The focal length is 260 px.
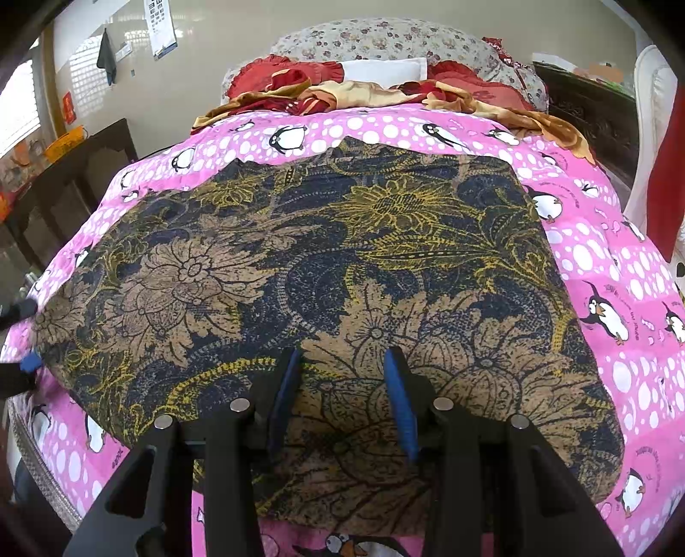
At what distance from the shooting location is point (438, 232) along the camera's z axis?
164 mm

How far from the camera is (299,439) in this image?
0.095 m

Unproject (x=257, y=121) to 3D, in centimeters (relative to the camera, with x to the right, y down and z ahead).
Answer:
(-13.7, -26.4, 34.2)

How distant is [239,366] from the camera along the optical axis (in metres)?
0.116

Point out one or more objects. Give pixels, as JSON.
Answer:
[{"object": "pink penguin-print blanket", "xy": [620, 274]}, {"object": "dark wooden table", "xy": [67, 179]}, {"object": "floral pillow", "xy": [385, 41]}]

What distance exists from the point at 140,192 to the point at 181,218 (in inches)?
8.27

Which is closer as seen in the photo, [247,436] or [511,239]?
[247,436]

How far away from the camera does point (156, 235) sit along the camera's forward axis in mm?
209

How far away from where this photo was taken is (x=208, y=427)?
0.067 m

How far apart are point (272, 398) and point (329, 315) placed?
58 mm

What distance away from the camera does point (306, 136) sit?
0.282 metres

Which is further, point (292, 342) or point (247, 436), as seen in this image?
point (292, 342)

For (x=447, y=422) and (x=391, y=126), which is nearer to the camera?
(x=447, y=422)

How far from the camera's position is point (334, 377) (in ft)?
0.368

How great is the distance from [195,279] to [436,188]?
194 millimetres

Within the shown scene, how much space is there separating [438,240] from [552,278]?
0.079m

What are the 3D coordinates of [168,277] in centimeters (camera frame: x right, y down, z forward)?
(-13.0, -0.7, 16.5)

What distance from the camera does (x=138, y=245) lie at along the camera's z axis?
20.0cm
